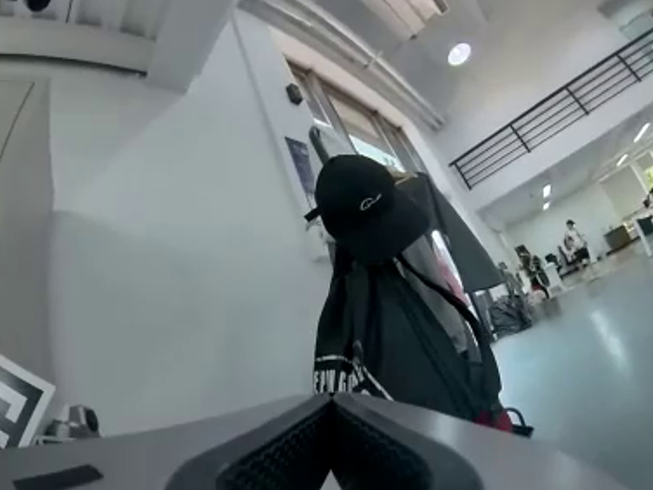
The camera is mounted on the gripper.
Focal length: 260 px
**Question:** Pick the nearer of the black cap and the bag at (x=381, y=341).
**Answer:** the bag

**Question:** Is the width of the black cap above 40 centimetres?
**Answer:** no

